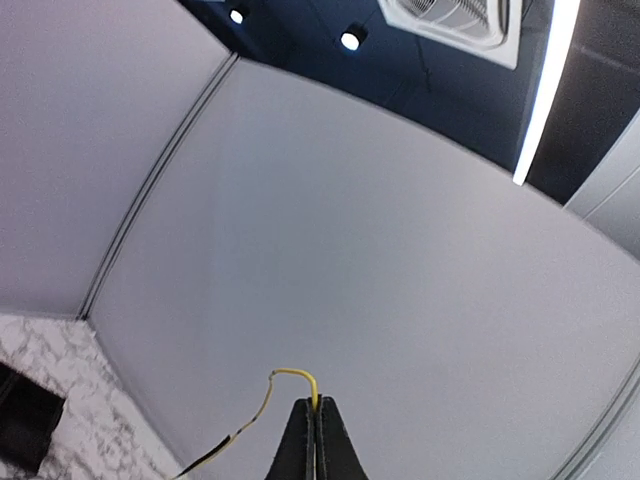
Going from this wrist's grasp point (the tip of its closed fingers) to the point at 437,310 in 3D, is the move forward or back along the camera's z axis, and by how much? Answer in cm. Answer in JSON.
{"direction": "forward", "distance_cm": 47.1}

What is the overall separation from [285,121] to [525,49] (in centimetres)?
229.3

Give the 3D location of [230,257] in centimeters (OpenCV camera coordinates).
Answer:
(-18.5, 4.5, 76.6)

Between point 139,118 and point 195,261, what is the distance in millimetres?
422

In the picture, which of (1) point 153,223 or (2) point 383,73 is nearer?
(1) point 153,223

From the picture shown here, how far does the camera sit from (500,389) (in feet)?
1.599

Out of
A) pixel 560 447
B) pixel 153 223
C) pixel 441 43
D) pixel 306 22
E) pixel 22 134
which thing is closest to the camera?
pixel 560 447

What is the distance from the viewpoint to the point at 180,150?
0.927 m

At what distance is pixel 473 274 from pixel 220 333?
21.21 inches

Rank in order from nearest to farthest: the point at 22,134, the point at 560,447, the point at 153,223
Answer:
the point at 560,447 → the point at 22,134 → the point at 153,223

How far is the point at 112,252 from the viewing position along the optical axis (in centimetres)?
94.1

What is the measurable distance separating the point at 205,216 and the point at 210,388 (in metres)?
0.413

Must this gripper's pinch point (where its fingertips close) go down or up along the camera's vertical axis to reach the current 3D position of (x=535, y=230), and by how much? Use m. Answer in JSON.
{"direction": "up", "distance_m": 0.064}

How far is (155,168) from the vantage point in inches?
36.70

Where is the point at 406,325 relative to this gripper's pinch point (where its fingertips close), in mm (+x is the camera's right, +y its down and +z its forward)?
(166, 104, 488)

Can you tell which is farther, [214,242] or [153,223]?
[153,223]

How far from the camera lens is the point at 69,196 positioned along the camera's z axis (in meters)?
0.757

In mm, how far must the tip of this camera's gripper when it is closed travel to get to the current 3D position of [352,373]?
548

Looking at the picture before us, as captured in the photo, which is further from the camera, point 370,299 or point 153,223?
point 153,223

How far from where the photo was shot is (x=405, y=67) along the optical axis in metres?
3.293

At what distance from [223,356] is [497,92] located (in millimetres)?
3228

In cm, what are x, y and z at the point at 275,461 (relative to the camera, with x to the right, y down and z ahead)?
(-0.8, 4.7, 6.2)

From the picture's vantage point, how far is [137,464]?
58.7cm

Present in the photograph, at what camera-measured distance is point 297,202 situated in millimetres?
725

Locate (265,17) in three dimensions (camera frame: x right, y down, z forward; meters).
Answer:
(-0.557, -2.629, 3.527)

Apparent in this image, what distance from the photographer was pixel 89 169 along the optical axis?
0.772 meters

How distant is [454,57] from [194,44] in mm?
2736
